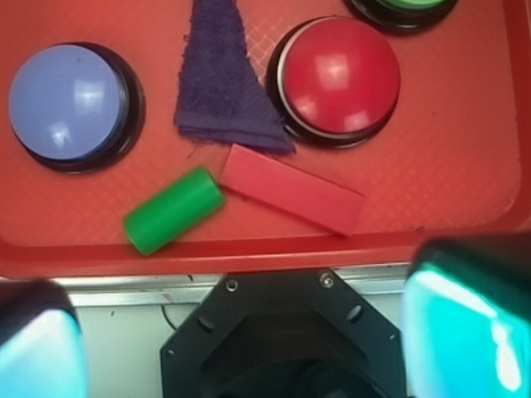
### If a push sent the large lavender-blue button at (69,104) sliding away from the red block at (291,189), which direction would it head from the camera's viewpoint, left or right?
Left

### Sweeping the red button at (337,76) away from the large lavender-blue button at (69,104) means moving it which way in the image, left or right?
Right

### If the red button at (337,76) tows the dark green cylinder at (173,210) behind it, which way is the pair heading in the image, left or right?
Right

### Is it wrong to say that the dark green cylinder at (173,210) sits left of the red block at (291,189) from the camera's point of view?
No

